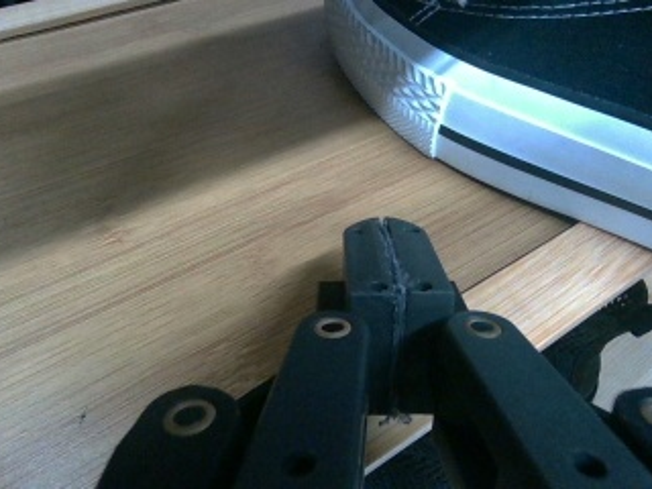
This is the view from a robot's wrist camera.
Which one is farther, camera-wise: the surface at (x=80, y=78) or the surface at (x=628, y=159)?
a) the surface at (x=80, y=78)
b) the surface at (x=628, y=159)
a
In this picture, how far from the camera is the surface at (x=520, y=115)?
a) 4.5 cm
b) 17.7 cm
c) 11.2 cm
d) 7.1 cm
c
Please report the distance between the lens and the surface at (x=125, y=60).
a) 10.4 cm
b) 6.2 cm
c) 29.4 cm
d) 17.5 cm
d
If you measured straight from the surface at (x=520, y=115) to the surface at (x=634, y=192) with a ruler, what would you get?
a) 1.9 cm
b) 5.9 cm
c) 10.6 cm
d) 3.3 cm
d
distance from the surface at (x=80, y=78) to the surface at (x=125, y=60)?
1.8 cm
